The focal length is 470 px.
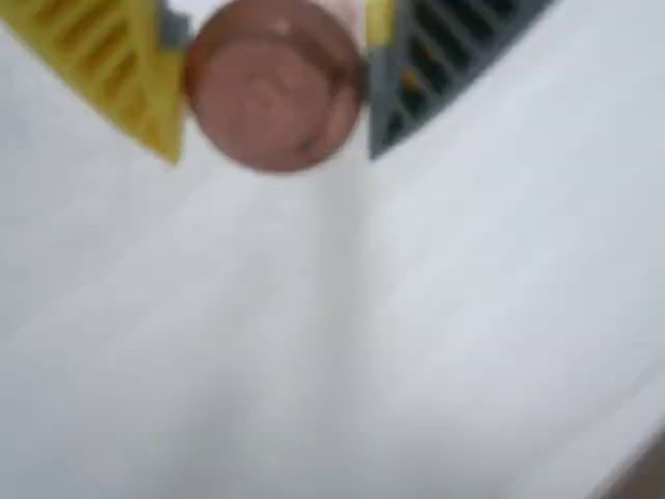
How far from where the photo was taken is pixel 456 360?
18.5 cm

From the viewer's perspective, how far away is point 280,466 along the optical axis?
22.0 cm

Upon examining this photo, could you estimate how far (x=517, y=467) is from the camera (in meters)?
0.194

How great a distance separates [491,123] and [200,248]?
0.119 metres

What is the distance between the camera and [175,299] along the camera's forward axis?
201 mm

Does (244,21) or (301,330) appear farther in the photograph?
(301,330)

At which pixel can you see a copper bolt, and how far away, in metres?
(274, 89), 0.084 metres

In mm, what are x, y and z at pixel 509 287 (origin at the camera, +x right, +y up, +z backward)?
(64, -14, -171)

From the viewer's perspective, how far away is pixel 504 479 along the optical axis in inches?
7.77

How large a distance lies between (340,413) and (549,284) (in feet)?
0.332

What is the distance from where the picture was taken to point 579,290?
0.166 meters

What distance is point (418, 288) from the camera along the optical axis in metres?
0.178

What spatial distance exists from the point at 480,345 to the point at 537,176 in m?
0.067

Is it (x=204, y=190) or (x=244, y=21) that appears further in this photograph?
(x=204, y=190)

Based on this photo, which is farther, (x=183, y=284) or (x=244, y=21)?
(x=183, y=284)

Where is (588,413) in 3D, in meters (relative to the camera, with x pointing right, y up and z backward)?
(0.098, -0.063, -0.180)

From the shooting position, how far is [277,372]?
0.670ft

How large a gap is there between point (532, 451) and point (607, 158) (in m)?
0.118
